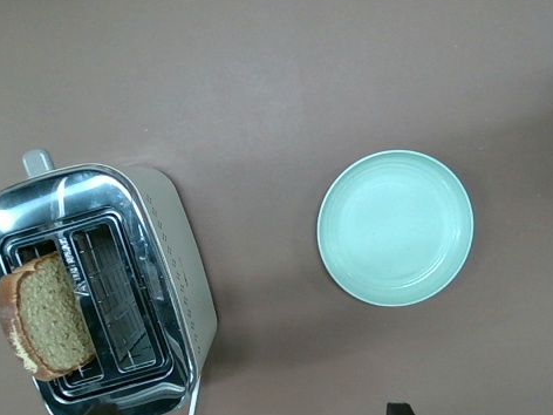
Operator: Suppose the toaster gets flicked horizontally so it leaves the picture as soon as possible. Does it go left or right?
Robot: Left.
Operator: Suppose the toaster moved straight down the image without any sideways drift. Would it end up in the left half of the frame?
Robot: Yes.
